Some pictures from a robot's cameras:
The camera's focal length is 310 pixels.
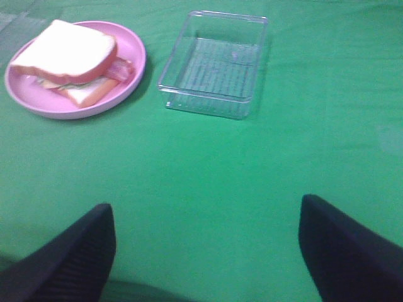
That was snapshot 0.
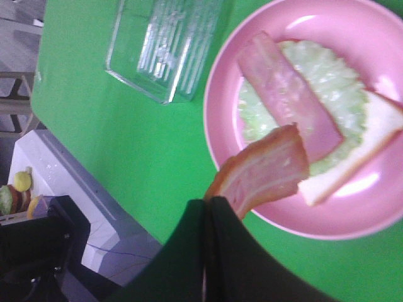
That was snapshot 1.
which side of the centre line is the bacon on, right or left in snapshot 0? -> Left
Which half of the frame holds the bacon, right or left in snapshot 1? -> Right
